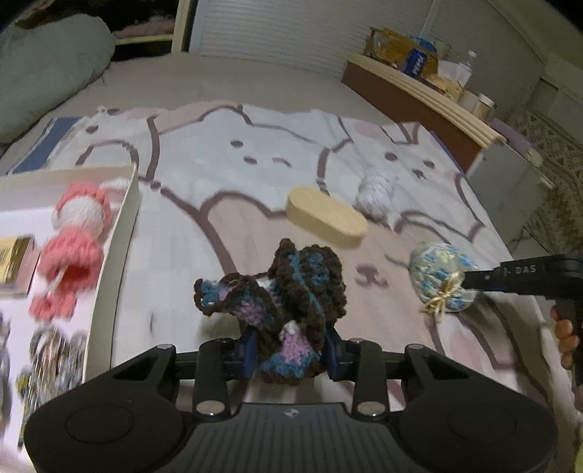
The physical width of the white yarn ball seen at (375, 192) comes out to 4 centimeters.
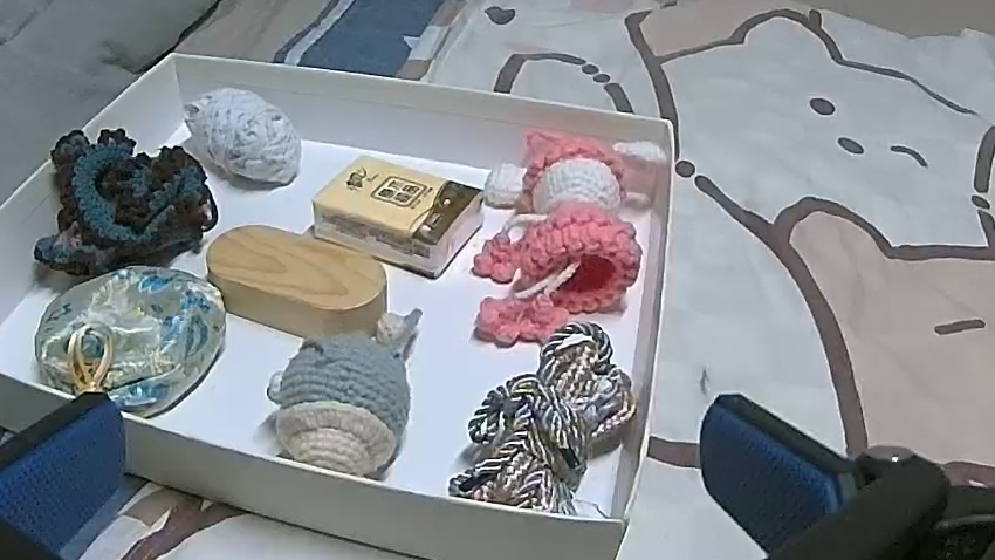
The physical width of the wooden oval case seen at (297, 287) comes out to 5 centimeters.
